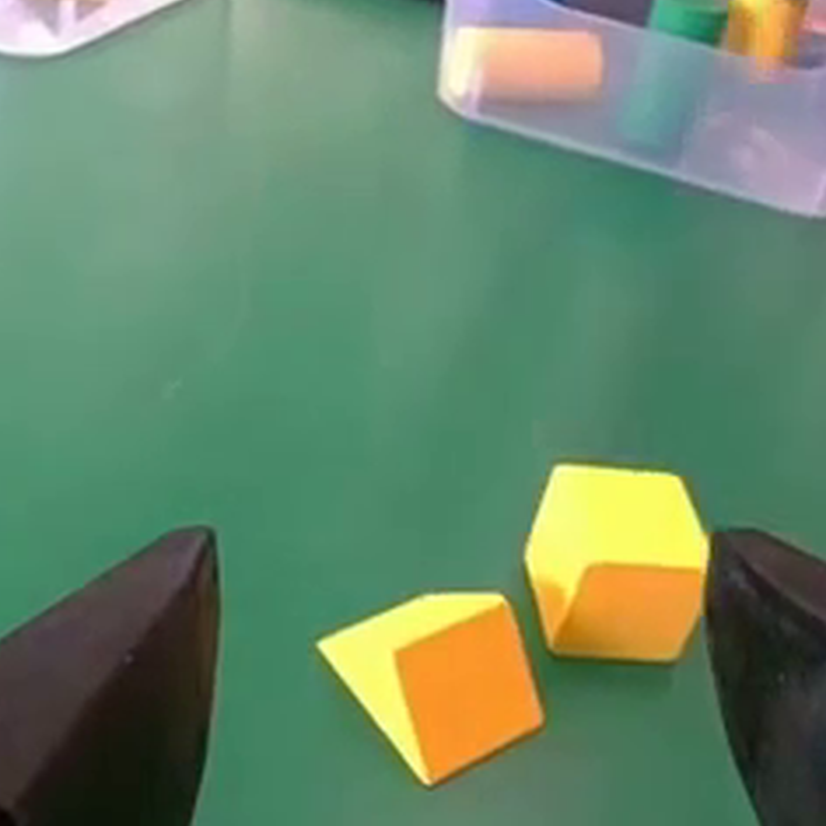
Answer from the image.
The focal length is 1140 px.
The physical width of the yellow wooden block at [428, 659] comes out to 1.3 inches.
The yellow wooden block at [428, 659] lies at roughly 8.6 inches from the camera.
